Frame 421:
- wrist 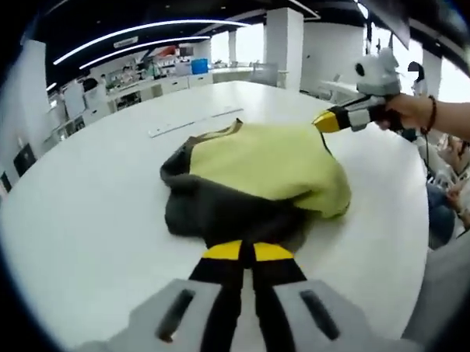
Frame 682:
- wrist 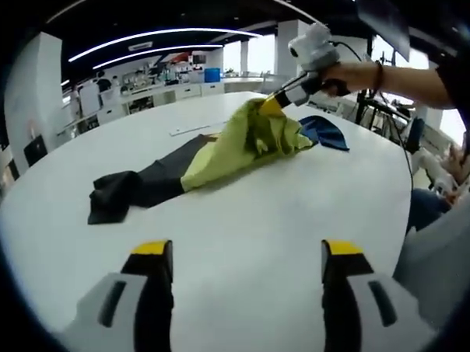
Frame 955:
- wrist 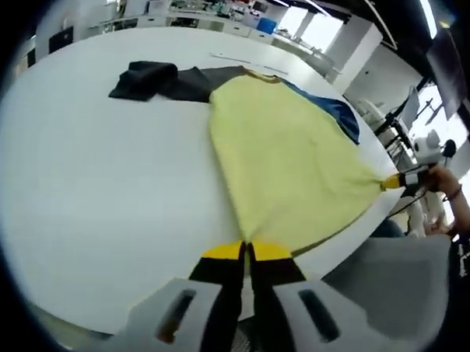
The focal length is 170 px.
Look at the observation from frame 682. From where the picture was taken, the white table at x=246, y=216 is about 0.22 m away.
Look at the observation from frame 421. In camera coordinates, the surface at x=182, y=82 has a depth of 1.97 m.
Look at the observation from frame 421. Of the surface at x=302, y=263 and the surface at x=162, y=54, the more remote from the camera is the surface at x=162, y=54.
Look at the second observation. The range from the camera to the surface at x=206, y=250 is 0.18 m.
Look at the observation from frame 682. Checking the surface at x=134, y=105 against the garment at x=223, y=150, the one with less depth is the garment at x=223, y=150.
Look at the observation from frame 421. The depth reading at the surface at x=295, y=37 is 2.96 m.
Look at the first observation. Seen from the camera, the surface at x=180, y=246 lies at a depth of 0.16 m.
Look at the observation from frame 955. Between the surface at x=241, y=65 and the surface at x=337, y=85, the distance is 4.42 m.
